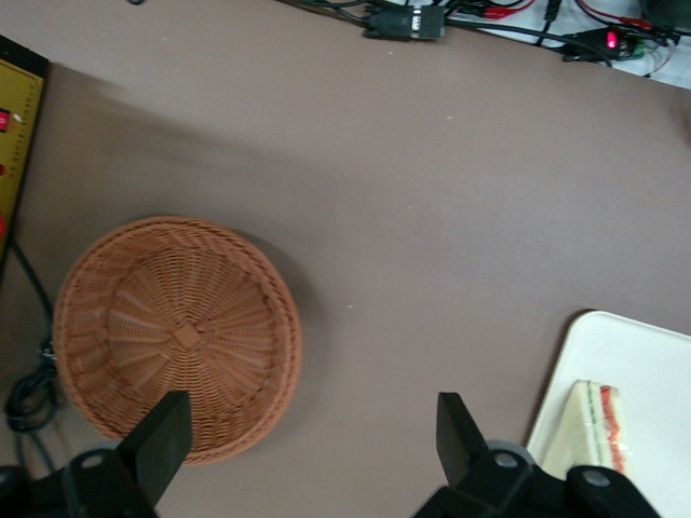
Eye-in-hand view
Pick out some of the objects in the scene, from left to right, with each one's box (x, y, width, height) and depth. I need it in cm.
brown wicker basket: [54, 217, 247, 247]; 51.5 cm
black cable connector: [364, 5, 82, 36]; 47.0 cm
white tray: [527, 312, 164, 206]; 50.5 cm
wrapped sandwich: [542, 380, 89, 99]; 46.8 cm

